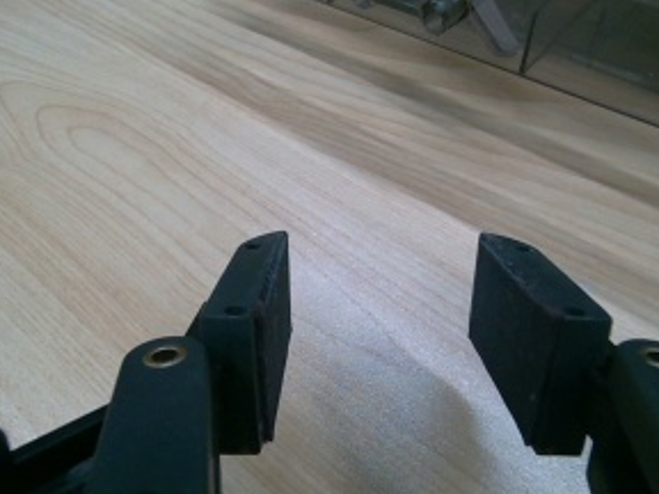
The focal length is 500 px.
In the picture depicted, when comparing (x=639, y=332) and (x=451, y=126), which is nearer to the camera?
(x=639, y=332)

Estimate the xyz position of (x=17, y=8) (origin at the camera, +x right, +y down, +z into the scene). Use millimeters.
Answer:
(-157, -121, 256)

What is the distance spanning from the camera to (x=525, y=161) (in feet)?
0.54

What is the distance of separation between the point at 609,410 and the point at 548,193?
3.97 inches

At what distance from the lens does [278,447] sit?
11.0cm

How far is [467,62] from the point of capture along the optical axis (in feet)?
0.67

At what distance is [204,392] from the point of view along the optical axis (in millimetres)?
61

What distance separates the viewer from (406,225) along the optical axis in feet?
0.49

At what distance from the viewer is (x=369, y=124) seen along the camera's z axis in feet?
0.59

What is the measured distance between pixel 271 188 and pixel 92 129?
7.8 centimetres

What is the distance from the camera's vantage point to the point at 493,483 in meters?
0.10

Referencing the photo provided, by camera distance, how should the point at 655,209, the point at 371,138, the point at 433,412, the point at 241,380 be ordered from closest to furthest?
the point at 241,380 → the point at 433,412 → the point at 655,209 → the point at 371,138

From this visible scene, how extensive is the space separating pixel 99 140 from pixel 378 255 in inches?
4.44

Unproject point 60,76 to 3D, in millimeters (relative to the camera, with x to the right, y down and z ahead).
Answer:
(-112, -71, 211)

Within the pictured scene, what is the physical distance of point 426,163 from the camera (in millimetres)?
165

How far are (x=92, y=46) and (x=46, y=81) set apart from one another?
0.03 metres

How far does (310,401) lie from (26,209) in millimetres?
114

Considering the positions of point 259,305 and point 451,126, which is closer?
point 259,305

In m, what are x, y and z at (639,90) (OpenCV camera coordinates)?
(0.117, -0.059, 0.185)

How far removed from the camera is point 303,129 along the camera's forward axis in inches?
7.10

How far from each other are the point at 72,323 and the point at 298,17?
17.1 cm

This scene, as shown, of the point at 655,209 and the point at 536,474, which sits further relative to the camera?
the point at 655,209

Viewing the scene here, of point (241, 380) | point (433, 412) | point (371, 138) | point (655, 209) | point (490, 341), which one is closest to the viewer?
point (241, 380)
